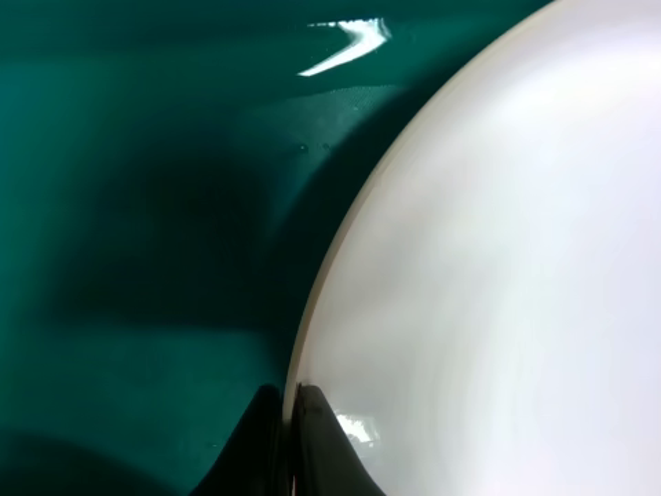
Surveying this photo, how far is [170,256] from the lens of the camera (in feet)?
0.351

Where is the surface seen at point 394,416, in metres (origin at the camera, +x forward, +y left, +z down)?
(0.117, -0.016, 0.044)

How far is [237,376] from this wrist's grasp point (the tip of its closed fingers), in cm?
2.6

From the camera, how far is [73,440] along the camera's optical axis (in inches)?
4.41

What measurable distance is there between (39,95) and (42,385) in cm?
7.1

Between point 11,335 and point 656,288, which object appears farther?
point 656,288

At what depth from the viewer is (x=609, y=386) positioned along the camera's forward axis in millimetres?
134

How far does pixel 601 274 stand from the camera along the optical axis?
12.8 cm

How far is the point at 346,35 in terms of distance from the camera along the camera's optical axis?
0.103 meters

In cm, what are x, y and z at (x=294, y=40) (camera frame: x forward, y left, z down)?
(10.2, 0.9, -4.7)

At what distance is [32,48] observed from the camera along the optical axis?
9.3 centimetres

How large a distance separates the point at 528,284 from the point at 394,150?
2.03 inches

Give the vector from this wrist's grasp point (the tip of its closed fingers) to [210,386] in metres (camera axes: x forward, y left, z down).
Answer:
(0.021, 0.022, 0.002)

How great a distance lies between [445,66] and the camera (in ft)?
0.366

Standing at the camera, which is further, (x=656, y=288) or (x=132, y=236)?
(x=656, y=288)

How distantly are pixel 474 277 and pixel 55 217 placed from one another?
0.105 m

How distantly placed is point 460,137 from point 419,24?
1.10 inches

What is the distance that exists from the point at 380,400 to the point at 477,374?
2.8 cm

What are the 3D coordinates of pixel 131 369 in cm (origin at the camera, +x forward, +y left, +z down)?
(11.1, 5.1, 3.2)

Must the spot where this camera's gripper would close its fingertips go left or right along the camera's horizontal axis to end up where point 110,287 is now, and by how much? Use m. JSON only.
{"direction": "left", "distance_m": 0.045}

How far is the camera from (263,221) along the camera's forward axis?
109mm

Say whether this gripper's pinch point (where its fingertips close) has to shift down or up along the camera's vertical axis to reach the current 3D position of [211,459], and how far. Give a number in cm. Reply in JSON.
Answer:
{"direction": "down", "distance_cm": 2.4}

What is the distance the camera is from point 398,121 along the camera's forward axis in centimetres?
11.1

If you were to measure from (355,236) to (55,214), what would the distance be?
0.236 feet
